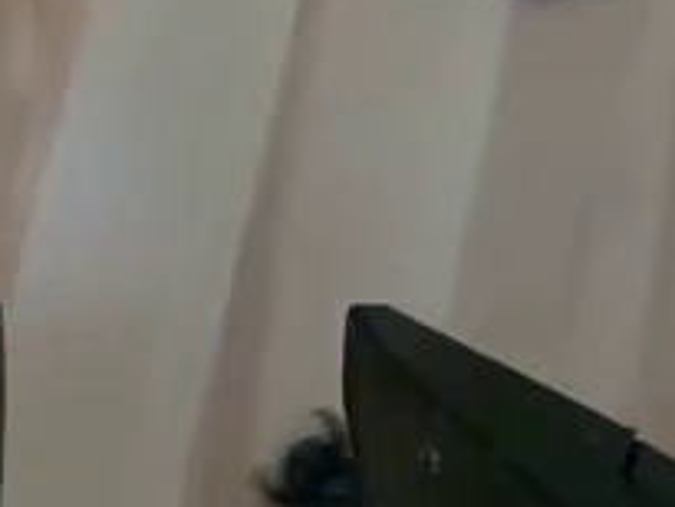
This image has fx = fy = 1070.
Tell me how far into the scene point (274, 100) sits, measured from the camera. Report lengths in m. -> 0.226m.
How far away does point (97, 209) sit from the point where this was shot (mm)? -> 212mm.
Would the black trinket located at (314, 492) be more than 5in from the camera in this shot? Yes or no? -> Yes.
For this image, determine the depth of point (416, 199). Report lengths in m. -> 0.237m.
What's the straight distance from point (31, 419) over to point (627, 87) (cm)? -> 15.0cm.
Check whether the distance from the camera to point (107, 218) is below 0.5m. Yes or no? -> Yes.
